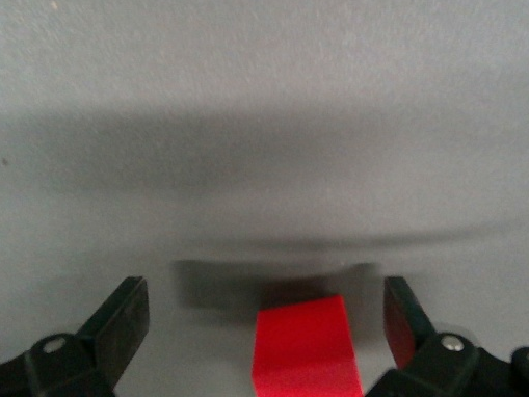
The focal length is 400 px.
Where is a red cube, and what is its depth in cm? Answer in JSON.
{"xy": [302, 347], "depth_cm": 13.2}
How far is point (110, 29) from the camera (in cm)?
13.6
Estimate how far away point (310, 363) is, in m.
0.126
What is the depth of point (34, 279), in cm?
15.5
